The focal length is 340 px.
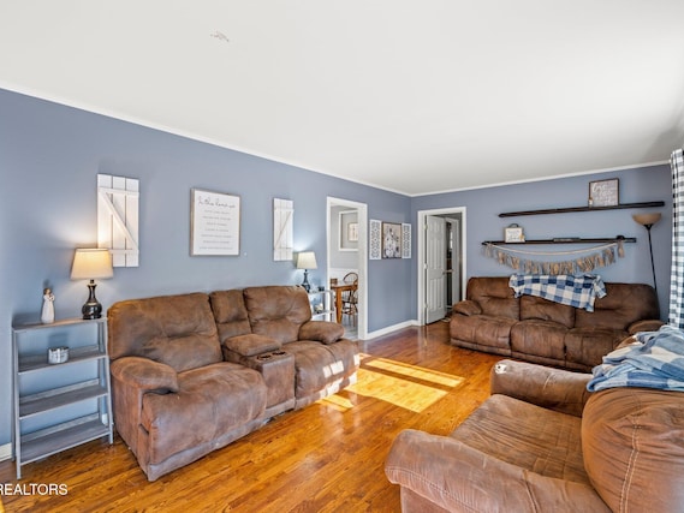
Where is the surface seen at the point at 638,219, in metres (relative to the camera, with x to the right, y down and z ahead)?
(3.60, -0.45, 4.11)

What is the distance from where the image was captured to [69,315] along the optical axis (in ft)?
8.15

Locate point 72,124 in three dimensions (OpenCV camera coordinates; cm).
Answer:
(-199, -98, 253)

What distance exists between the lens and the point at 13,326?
2.27 m

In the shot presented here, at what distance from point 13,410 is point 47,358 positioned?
369 mm

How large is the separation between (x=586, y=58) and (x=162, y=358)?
3429 mm

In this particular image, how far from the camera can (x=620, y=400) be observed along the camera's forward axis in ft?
3.71

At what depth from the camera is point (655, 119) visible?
2.84 m

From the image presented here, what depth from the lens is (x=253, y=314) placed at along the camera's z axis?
3.36 metres

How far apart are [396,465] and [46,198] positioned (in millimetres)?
2824

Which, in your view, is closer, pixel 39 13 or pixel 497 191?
pixel 39 13

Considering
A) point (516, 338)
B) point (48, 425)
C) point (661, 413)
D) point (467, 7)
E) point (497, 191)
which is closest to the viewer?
point (661, 413)

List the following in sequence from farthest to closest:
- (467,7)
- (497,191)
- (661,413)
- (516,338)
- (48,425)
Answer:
(497,191), (516,338), (48,425), (467,7), (661,413)

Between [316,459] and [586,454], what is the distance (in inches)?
64.0

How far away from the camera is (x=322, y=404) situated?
3.09 meters

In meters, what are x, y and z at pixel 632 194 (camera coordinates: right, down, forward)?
(3.70, -0.80, 4.31)

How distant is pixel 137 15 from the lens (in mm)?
1616

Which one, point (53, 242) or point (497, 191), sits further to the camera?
point (497, 191)

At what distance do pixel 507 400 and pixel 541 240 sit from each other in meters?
3.62

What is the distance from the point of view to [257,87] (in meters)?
2.30

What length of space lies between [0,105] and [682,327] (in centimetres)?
565

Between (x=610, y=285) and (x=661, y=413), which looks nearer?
(x=661, y=413)

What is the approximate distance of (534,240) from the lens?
4.96 metres
